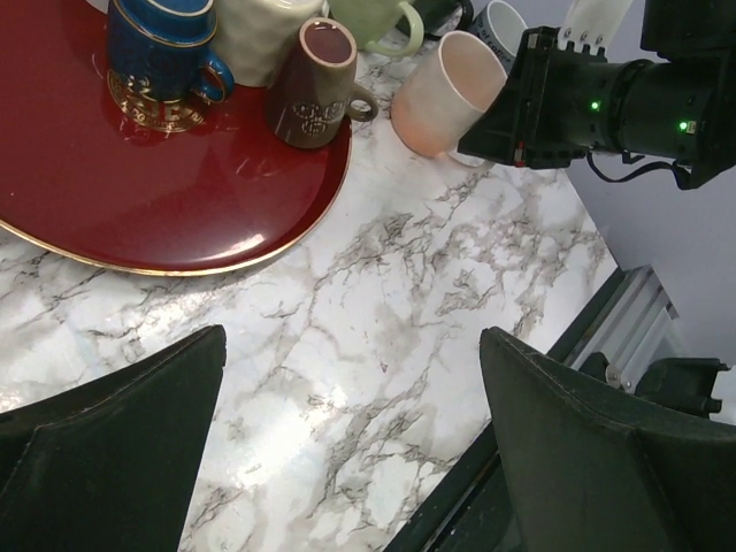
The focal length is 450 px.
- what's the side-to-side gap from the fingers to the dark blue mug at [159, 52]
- 12.9 centimeters to the left
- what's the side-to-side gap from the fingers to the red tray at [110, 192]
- 16.7 centimeters to the left
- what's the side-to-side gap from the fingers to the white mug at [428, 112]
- 6.0 centimeters to the right
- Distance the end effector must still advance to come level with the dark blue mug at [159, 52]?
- ~21.3 centimeters
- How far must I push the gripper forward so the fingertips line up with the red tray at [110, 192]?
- ~15.5 centimeters
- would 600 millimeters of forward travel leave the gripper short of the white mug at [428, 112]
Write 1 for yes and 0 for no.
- 0
